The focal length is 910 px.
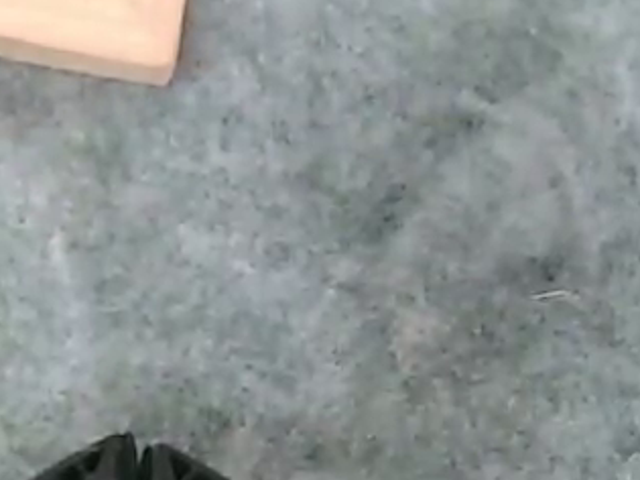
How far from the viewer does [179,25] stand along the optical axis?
0.131 meters

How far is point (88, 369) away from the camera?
12.8 cm

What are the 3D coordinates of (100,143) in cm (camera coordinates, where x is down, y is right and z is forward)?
(-1.4, -3.2, 13.4)

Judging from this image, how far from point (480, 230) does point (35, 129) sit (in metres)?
0.071

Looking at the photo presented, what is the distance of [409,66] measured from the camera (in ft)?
0.495

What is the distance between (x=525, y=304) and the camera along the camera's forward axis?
0.151 m

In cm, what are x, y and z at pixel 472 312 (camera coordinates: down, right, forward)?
(1.2, 2.4, 14.8)

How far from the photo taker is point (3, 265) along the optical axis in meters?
0.127

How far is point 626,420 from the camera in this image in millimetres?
154

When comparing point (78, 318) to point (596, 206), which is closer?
point (78, 318)

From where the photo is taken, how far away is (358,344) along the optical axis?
0.465 feet

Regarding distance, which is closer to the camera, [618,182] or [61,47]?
[61,47]

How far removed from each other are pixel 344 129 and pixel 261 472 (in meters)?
0.054

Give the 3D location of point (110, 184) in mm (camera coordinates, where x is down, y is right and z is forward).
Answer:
(-8, -31, 133)

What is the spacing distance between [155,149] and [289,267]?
27 mm

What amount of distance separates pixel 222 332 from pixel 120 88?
3.9 cm

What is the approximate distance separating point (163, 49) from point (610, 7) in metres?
0.078

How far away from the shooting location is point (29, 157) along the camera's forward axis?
0.130 meters

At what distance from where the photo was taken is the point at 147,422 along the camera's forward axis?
130 mm

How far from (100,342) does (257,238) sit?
0.028m

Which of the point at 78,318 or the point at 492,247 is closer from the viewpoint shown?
the point at 78,318
